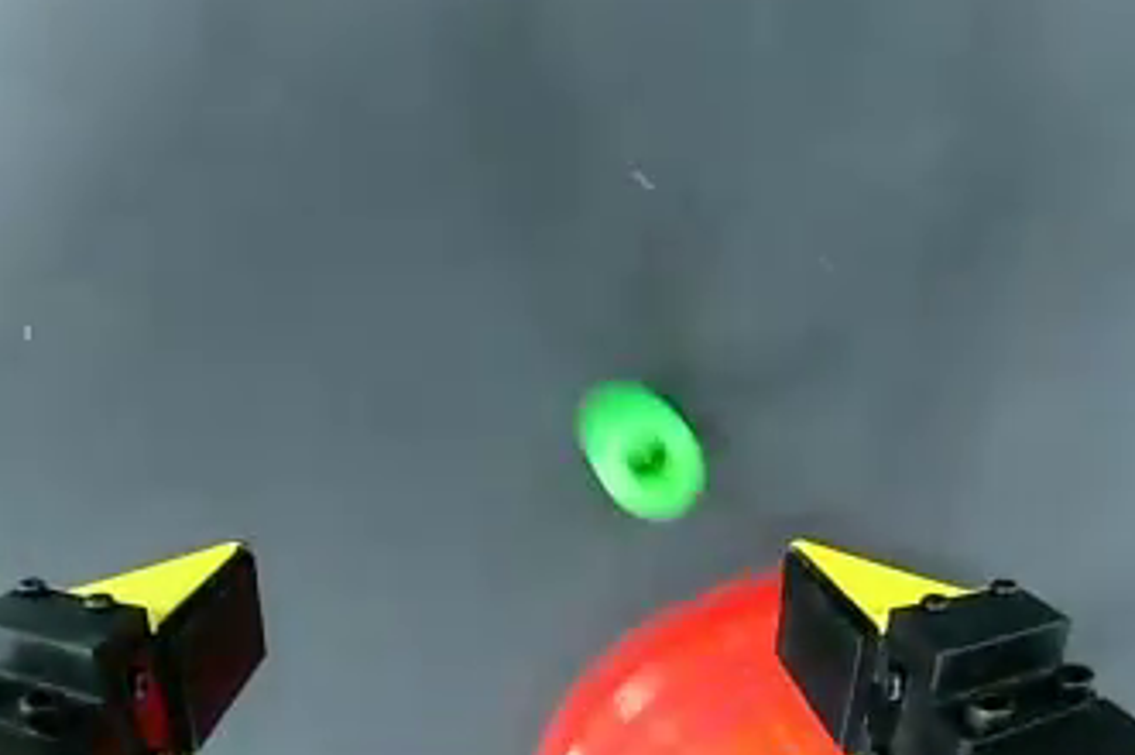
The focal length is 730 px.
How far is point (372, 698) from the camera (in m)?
0.205
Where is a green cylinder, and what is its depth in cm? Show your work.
Location: (642, 454)
Edge pixels: (597, 480), (685, 421)
Span in the image = sqrt((685 - 597)^2 + (480 - 421)^2) = 106 px
Real span: about 2.4 cm
Depth = focal length * real span / span in the image = 730 * 2.4 / 106 = 16.5 cm
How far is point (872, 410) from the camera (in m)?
0.204
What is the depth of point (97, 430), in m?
0.215
